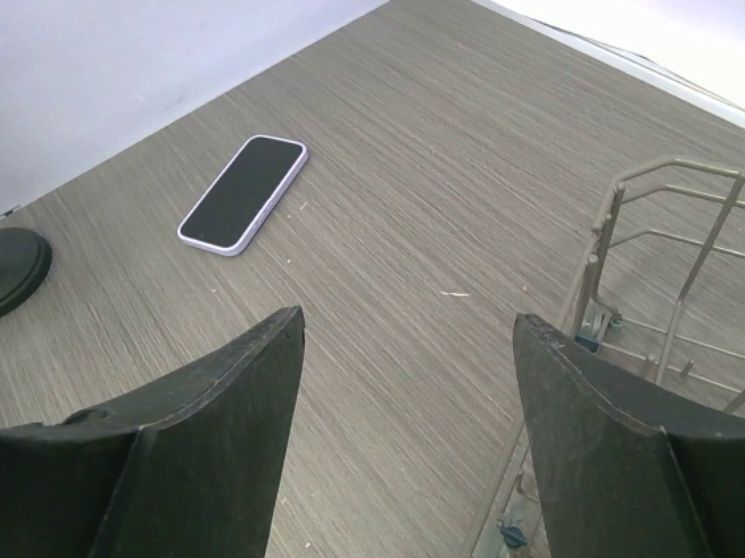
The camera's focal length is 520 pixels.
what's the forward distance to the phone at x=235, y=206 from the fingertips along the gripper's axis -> ~11.5 in
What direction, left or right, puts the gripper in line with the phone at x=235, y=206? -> Left
